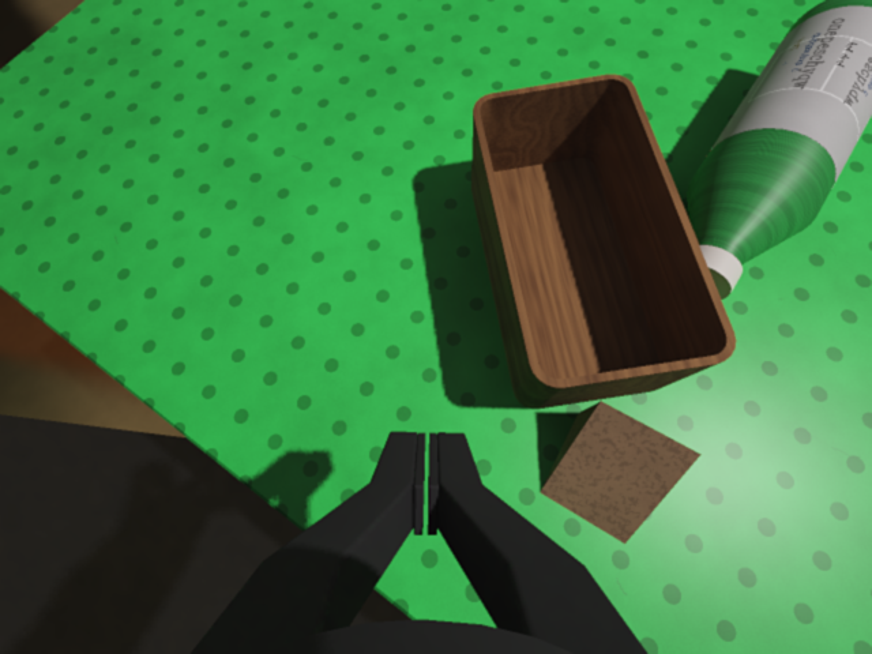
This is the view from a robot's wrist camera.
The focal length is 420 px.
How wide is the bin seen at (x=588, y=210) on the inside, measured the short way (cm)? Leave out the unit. 8.2
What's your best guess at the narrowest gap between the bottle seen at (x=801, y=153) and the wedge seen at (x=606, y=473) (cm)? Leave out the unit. 8.5
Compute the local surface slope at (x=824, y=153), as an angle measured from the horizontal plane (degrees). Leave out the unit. 24
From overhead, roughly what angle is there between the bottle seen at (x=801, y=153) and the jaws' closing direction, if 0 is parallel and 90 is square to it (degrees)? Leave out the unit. 55
